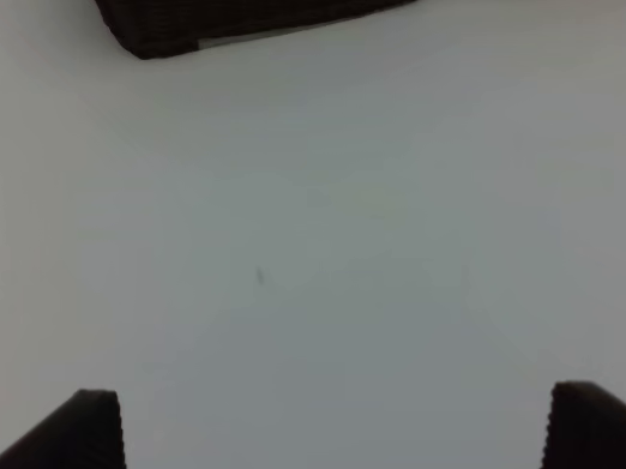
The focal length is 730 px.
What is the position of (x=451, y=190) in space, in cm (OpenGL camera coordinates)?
(9.1, 2.9, -48.1)

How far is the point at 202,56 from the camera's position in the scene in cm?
55.2

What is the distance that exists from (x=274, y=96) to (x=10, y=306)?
9.06 inches

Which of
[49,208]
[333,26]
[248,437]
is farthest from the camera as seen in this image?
[333,26]

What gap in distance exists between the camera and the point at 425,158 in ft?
1.63

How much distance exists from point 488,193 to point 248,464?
233mm

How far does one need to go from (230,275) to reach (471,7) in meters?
0.32

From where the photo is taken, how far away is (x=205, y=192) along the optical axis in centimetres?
47.2

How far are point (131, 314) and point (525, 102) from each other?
0.32 m

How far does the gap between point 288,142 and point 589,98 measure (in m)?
0.23

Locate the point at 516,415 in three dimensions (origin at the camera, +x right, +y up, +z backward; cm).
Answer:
(10.6, -9.5, -38.8)

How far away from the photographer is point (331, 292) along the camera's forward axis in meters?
0.43

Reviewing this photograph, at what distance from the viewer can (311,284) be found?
17.02 inches

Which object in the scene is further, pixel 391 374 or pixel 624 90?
pixel 624 90

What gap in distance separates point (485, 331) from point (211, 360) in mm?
155

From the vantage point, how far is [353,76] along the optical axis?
54.5 cm

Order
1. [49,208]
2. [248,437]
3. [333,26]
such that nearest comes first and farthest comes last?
[248,437], [49,208], [333,26]

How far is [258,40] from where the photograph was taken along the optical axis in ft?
1.86

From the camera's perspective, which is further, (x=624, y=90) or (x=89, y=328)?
(x=624, y=90)

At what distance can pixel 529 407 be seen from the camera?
0.39 m

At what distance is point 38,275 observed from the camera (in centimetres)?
43.0

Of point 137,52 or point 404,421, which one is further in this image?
point 137,52

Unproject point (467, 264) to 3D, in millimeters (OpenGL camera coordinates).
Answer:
(94, -18, -445)
